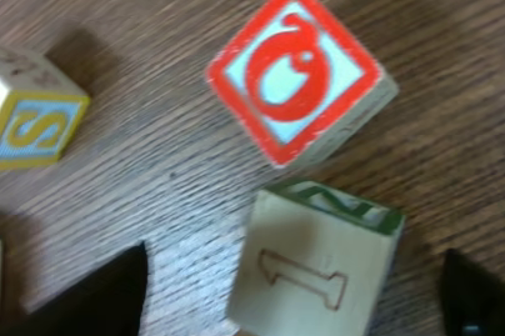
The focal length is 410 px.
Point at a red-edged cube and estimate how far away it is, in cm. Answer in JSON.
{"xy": [295, 76], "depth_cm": 8.7}
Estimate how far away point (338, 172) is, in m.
0.114
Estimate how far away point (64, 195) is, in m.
0.148
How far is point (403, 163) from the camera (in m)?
0.108
